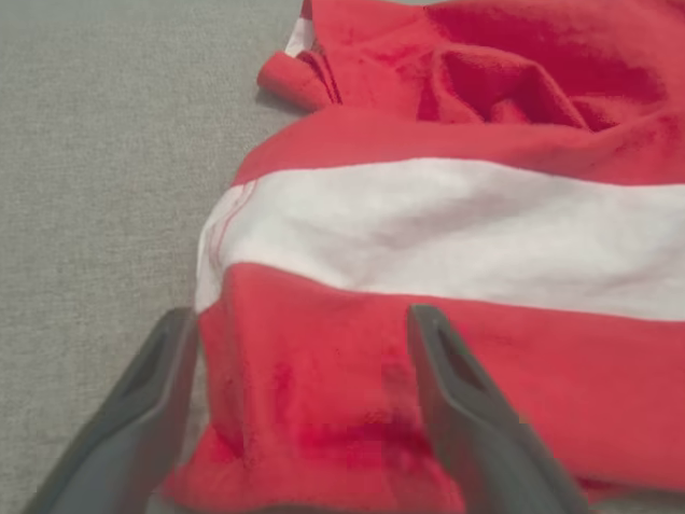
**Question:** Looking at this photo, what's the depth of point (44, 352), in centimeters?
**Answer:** 12.8cm

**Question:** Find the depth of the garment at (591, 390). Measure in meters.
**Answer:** 0.130m

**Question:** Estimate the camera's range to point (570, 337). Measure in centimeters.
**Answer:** 13.6cm

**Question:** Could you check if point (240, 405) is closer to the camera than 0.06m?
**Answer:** no

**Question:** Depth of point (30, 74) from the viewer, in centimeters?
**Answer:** 20.8cm

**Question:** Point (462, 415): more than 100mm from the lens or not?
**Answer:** no

